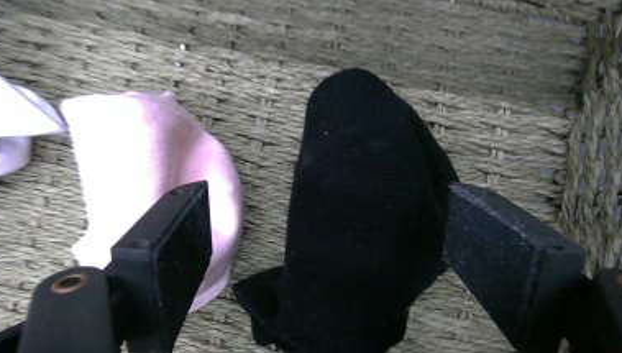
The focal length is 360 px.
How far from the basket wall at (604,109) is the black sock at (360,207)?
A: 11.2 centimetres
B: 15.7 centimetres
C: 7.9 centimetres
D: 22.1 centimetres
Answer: A
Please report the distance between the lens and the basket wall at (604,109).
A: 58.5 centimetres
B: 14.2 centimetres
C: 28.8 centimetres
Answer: B
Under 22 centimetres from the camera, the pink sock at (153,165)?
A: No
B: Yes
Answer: B
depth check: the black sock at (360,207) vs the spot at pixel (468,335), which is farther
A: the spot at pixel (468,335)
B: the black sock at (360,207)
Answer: A
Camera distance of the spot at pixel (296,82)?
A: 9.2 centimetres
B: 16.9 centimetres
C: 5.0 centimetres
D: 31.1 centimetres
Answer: B
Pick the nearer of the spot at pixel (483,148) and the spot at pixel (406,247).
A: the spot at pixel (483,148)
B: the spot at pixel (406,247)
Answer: B
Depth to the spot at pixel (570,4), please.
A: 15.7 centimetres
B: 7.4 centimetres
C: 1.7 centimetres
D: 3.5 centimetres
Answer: A
